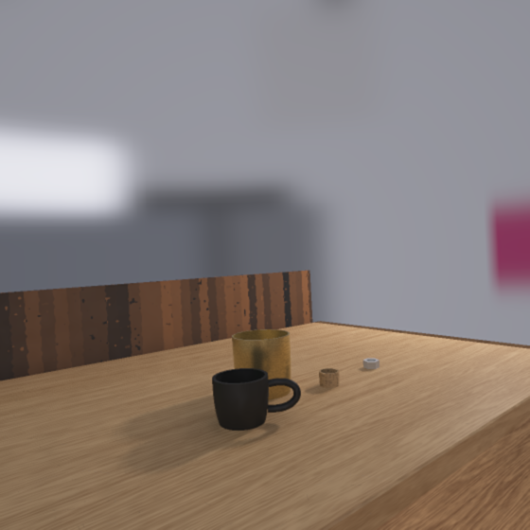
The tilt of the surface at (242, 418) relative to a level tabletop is 80°.
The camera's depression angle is 0°.
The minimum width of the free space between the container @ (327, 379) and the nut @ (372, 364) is 10 centimetres.
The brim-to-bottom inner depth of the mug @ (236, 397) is 5 centimetres.
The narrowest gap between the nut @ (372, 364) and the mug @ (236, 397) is 25 centimetres.
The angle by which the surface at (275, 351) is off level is 89°.
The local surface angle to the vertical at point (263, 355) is 1°.
